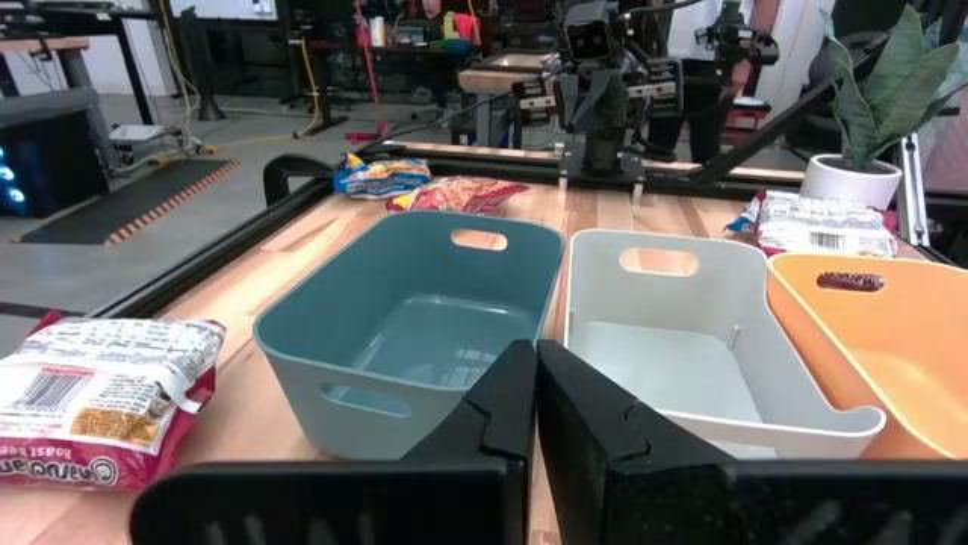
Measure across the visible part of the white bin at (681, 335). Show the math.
Actual size ≈ 21.8 cm
Edge pixels: (572, 242), (871, 436)
Apparent size = √((871 − 572)² + (436 − 242)²) = 356 px
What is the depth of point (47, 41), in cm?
309.3
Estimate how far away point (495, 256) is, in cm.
40.4
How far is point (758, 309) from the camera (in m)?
0.339
